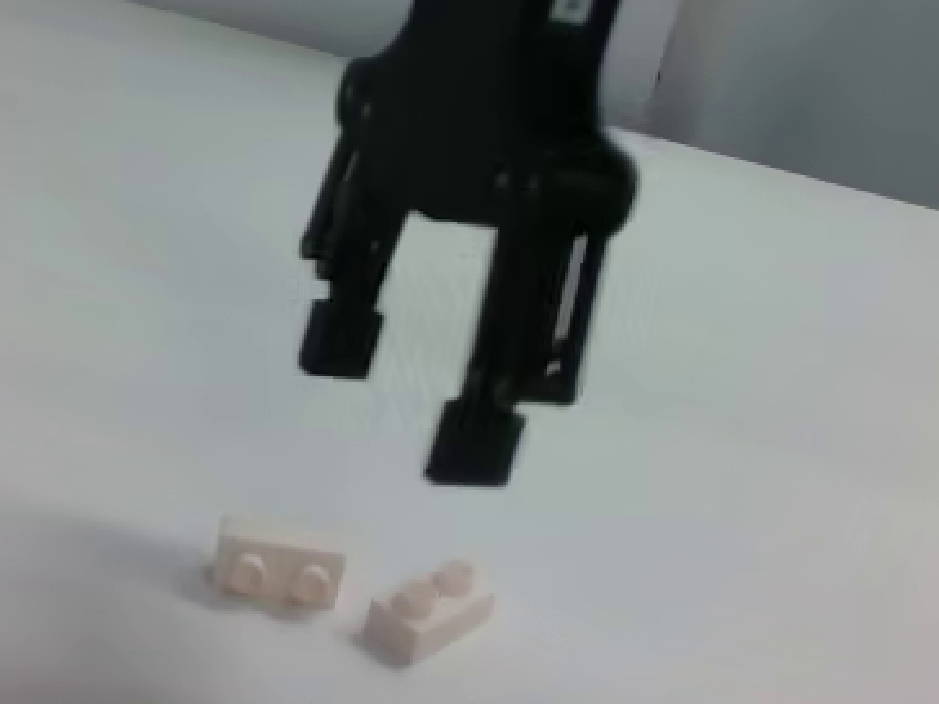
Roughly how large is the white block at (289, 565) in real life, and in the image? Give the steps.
True span ~ 3.1 cm
Edge pixels: (218, 551), (342, 576)
Span in the image = sqrt((342 - 218)**2 + (576 - 551)**2) = 126 px
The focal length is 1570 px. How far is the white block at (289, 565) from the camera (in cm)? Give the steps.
Depth = focal length * true span / span in the image = 1570 * 3.1 / 126 = 38.6 cm
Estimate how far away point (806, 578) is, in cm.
44.0
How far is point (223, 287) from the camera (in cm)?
54.0
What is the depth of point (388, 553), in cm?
41.3
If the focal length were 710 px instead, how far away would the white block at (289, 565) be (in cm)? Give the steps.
Depth = focal length * true span / span in the image = 710 * 3.1 / 126 = 17.5 cm
